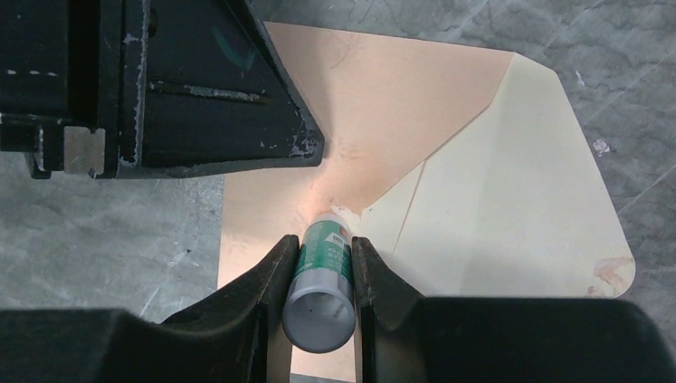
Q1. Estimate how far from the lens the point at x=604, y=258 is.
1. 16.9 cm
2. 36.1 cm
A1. 1

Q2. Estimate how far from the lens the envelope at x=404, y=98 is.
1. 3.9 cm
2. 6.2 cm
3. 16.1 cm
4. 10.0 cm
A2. 3

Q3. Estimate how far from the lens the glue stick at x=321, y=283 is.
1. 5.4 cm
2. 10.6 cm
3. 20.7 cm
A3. 2

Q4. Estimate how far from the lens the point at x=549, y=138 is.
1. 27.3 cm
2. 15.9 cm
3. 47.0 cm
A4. 2

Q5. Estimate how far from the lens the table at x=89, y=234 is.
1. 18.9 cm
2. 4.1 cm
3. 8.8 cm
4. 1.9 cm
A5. 1

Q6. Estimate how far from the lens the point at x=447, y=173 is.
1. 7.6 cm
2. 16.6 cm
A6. 2

